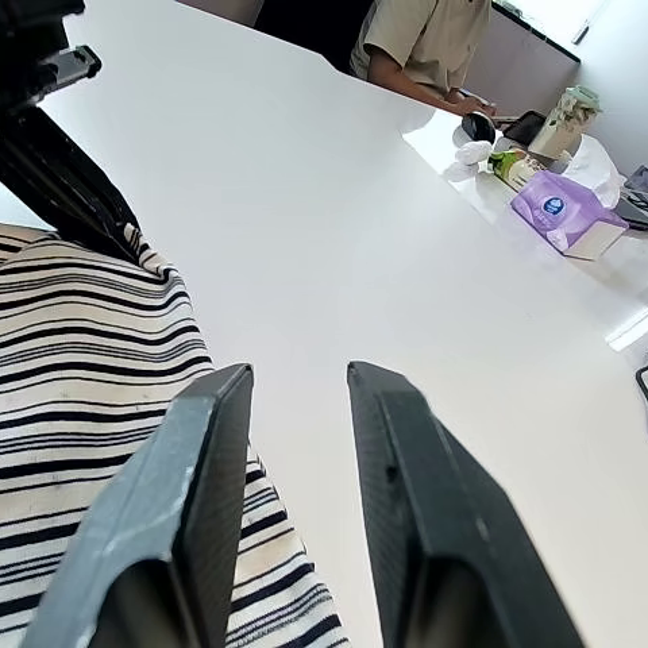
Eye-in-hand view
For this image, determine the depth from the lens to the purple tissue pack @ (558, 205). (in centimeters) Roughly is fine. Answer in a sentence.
From the lens, the purple tissue pack @ (558, 205) is about 57 centimeters away.
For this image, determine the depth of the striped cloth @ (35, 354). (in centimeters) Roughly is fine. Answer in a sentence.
From the lens, the striped cloth @ (35, 354) is about 19 centimeters away.
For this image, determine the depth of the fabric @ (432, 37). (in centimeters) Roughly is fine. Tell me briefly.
From the lens, the fabric @ (432, 37) is about 108 centimeters away.
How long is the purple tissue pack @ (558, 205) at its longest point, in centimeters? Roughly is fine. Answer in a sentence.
Physically, the purple tissue pack @ (558, 205) is about 15 centimeters in length.
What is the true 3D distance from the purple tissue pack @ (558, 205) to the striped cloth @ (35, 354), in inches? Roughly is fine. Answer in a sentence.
The actual distance between the purple tissue pack @ (558, 205) and the striped cloth @ (35, 354) is close to 25 inches.
